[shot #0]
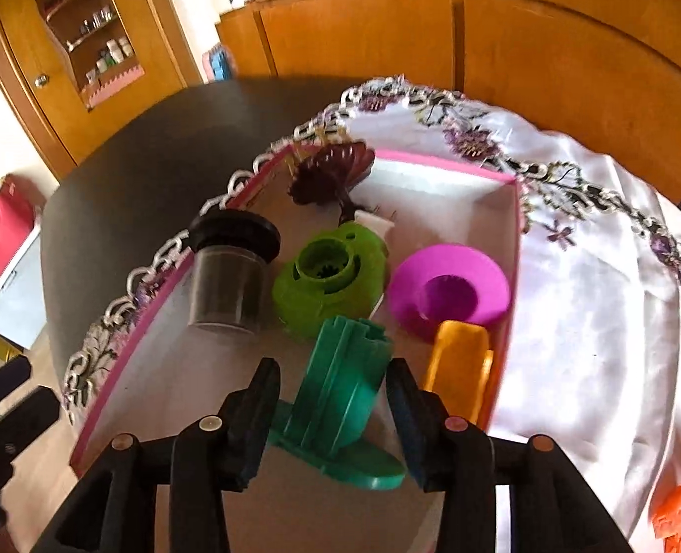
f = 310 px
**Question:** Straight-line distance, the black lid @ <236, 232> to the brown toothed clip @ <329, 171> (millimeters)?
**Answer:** 70 millimetres

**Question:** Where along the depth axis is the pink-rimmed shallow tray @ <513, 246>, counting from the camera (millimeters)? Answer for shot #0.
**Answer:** 155 millimetres

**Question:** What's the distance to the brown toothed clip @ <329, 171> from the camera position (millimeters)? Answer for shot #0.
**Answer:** 184 millimetres

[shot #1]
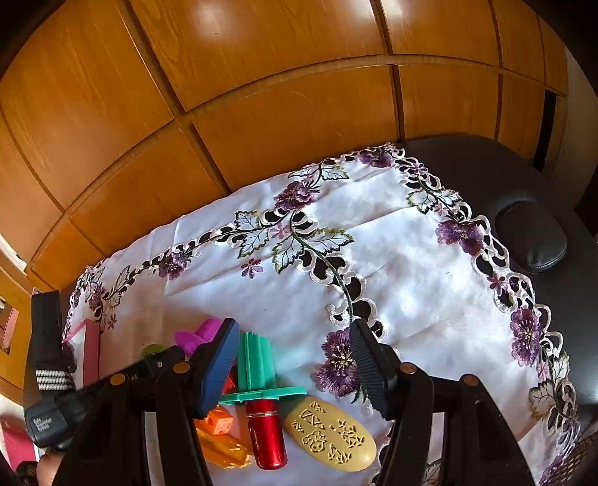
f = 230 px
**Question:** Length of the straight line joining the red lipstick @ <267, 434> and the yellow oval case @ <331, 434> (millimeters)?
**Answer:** 48 millimetres

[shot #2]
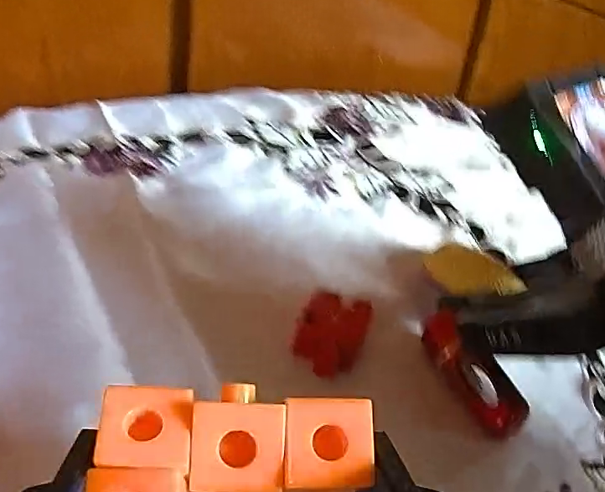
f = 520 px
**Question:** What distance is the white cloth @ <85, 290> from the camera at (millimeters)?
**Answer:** 247 millimetres

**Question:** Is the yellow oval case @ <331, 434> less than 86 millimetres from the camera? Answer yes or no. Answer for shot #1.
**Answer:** No

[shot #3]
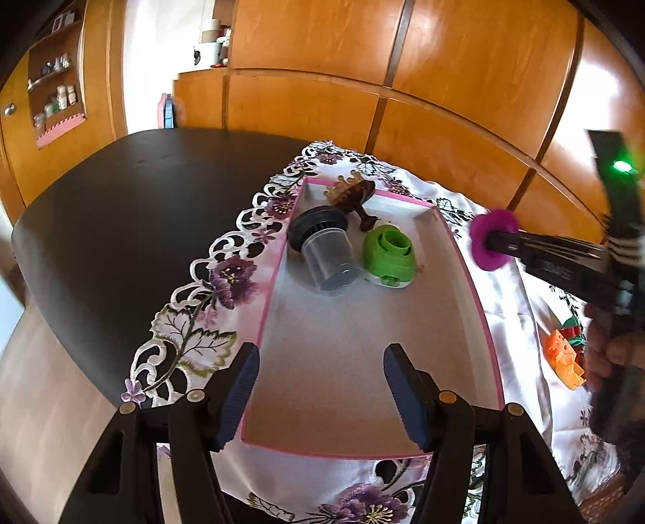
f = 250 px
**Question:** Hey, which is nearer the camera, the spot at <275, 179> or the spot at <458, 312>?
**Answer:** The spot at <458, 312>

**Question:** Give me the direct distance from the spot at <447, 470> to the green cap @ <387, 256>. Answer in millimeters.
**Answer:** 187 millimetres

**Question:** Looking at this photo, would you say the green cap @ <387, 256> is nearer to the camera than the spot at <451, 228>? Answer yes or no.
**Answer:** Yes

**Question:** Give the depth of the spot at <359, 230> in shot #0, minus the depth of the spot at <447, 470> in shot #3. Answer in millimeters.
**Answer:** 116 millimetres

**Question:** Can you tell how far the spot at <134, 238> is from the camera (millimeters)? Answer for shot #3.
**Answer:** 239 millimetres

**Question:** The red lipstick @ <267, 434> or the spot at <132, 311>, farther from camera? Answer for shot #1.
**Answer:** The spot at <132, 311>

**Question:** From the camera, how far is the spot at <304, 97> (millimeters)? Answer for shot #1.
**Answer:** 322 millimetres

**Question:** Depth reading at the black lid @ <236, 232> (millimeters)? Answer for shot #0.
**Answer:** 160 millimetres

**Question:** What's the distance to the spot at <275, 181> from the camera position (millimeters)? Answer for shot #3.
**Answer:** 344 millimetres

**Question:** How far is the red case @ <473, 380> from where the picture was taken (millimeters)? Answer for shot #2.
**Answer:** 234 millimetres

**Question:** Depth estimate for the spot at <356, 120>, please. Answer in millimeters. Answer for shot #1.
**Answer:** 368 millimetres

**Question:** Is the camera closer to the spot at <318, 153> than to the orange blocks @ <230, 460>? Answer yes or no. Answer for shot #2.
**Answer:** No

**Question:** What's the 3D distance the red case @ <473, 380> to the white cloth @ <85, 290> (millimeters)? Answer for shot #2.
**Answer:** 200 millimetres

